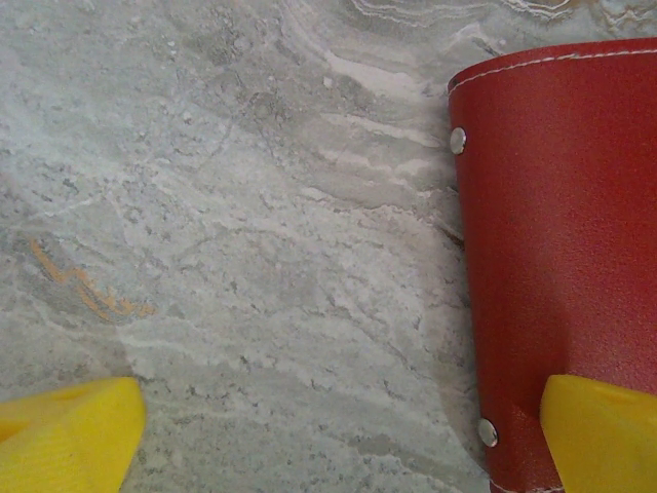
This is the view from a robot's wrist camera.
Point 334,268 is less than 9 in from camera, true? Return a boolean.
true
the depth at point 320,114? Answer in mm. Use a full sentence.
Relative to the camera, point 320,114 sits at a depth of 106 mm.
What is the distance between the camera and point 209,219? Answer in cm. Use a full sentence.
The depth of point 209,219 is 10.0 cm.
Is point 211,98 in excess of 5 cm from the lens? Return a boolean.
true
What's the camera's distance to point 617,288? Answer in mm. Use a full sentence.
Point 617,288 is at a depth of 91 mm.
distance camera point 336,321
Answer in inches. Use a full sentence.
Relative to the camera, point 336,321 sits at a depth of 4.0 in.
